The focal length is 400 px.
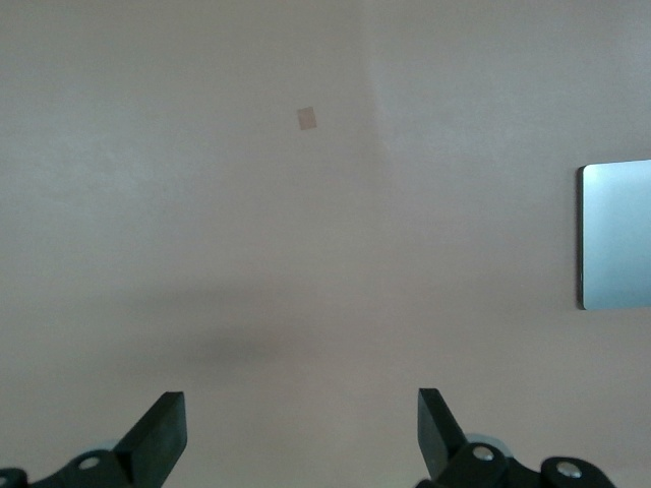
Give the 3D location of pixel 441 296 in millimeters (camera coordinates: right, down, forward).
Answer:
(167, 71, 580)

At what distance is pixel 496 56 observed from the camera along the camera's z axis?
52.8cm

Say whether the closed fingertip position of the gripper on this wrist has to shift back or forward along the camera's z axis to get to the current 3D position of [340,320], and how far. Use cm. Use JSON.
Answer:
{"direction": "forward", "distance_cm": 42.5}

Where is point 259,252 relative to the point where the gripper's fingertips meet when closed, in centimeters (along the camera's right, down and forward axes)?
(-9.0, -5.6, 41.3)

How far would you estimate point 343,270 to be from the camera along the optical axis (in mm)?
579

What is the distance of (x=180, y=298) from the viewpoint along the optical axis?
59.1 centimetres

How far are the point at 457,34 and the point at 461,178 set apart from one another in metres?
0.192

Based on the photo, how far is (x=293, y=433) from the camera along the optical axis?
61.9 centimetres

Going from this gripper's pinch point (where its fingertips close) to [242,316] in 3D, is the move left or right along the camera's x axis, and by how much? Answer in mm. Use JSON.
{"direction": "left", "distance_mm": 119}

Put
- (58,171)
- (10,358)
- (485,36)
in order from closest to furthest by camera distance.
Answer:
1. (485,36)
2. (58,171)
3. (10,358)

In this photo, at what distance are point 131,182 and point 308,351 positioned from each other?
360 mm

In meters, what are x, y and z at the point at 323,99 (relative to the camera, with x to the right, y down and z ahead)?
(-0.007, -0.206, 0.543)

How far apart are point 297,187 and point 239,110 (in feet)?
0.439

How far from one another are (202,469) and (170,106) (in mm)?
563

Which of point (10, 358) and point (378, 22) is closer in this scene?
point (378, 22)

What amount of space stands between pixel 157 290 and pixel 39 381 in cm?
25.0

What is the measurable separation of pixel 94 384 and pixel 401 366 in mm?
481

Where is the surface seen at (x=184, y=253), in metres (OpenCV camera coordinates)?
(-0.213, 0.008, 0.581)

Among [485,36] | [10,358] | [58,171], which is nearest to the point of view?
[485,36]

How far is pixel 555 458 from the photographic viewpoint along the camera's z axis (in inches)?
3.90

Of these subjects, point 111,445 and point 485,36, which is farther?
point 111,445

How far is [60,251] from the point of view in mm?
586

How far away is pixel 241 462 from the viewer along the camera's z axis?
0.628 m

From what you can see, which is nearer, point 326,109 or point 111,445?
point 326,109

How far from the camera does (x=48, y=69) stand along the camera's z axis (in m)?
0.548

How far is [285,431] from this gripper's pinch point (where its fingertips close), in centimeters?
51.1

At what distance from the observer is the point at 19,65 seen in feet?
1.800
